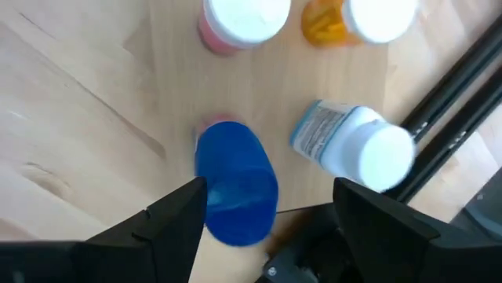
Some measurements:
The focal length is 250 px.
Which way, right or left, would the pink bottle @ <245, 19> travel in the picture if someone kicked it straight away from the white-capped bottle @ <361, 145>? left
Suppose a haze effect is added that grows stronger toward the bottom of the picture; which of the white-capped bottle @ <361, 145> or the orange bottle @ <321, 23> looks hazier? the white-capped bottle
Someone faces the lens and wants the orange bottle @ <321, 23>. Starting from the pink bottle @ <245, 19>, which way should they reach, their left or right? left
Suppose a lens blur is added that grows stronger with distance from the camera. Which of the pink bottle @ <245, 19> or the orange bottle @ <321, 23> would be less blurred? the pink bottle
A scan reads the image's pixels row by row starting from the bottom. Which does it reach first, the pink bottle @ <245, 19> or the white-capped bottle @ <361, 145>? the white-capped bottle
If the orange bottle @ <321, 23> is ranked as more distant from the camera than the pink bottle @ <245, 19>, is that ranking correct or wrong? correct
